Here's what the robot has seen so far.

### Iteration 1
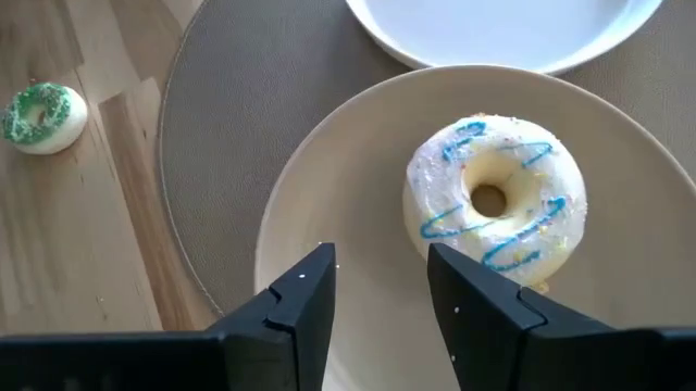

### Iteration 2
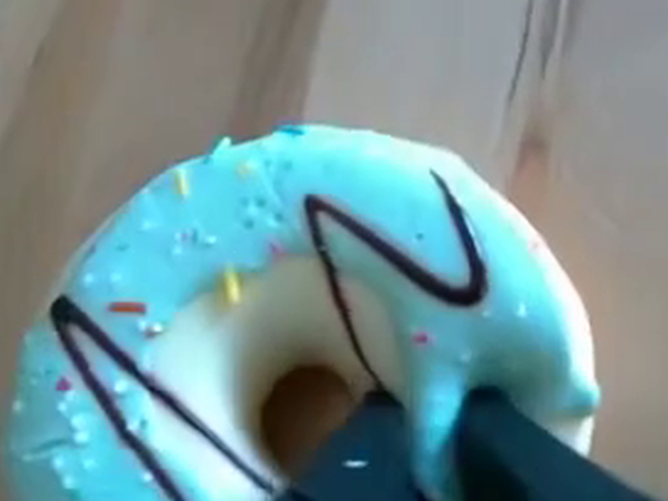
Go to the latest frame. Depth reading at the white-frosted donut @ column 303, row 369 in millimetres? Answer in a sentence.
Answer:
Looking through the camera, the white-frosted donut @ column 303, row 369 is about 107 mm away.
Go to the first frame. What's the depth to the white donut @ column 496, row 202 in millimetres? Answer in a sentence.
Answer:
The distance between the lens and the white donut @ column 496, row 202 is 166 mm.
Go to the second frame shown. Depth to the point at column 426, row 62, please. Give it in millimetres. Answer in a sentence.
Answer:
Relative to the camera, the point at column 426, row 62 sits at a depth of 143 mm.
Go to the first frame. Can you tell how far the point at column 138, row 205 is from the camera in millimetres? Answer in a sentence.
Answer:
Relative to the camera, the point at column 138, row 205 sits at a depth of 216 mm.
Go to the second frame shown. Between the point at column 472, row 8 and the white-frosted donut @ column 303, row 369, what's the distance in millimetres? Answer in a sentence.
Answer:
Between the point at column 472, row 8 and the white-frosted donut @ column 303, row 369, the distance is 75 mm.
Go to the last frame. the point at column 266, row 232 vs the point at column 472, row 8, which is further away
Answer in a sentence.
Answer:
Out of the point at column 266, row 232 and the point at column 472, row 8, the one further from the camera is the point at column 472, row 8.
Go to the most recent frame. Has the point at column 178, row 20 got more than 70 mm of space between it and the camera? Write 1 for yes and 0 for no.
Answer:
1
